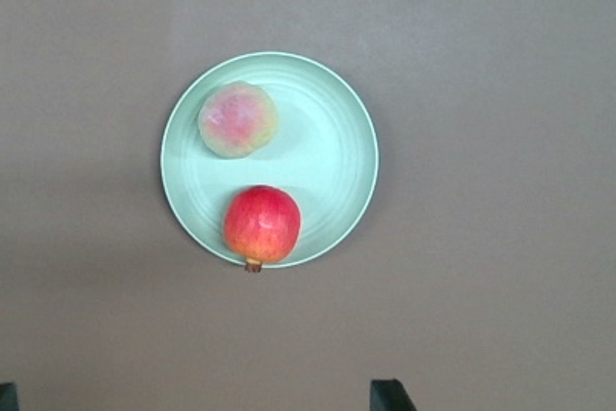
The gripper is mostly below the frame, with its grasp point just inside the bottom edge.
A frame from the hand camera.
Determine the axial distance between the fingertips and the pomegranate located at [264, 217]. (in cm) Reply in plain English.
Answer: The approach-axis offset between the TCP and the pomegranate located at [264, 217] is 41 centimeters.
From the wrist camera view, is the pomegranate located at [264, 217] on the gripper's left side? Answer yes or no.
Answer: No.
